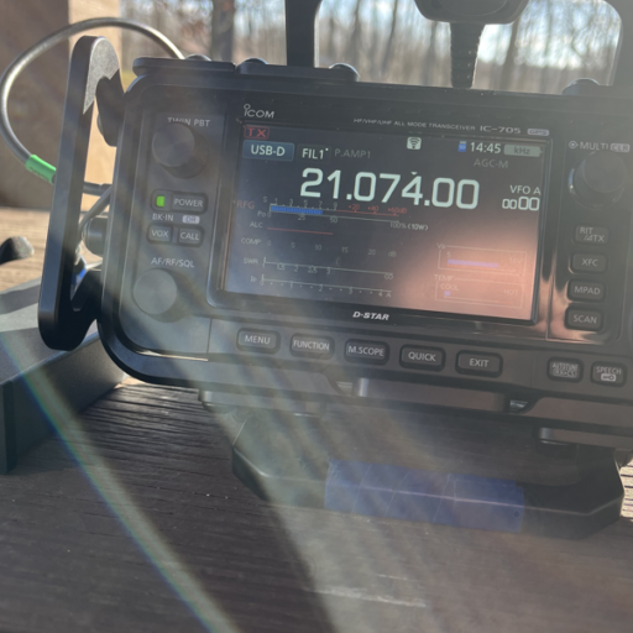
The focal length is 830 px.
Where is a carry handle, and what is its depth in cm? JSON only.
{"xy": [67, 204], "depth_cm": 26.6}
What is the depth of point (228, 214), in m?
0.266
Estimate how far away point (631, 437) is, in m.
0.251
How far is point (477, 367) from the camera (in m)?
0.253
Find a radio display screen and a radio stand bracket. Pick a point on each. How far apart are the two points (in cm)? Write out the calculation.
Radio display screen: at (390, 219), depth ≈ 26.0 cm
Radio stand bracket: at (429, 472), depth ≈ 26.2 cm
Gap across the image ≈ 8.1 cm
Depth gap = 26.2 - 26.0 = 0.2 cm
Straight-line distance = sqrt(gap across the image^2 + depth gap^2) = sqrt(8.1^2 + 0.2^2) = 8.1 cm
